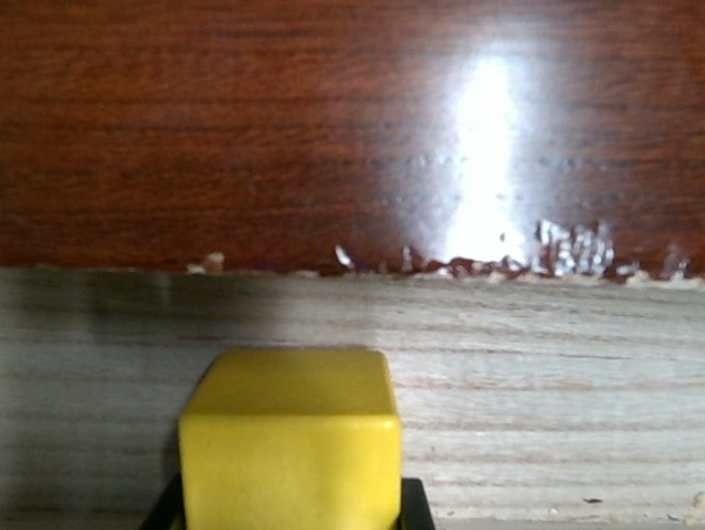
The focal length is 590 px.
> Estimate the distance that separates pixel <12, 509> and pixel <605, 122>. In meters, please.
Straight line: 0.193 m.
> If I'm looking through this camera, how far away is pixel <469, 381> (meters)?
Estimated at 0.188 m.
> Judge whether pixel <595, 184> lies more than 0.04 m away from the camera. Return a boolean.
true
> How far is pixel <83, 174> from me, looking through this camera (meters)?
That's 0.093 m.
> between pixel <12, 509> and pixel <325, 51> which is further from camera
Looks like pixel <12, 509>.
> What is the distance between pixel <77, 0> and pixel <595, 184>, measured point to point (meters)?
0.089 m or so.
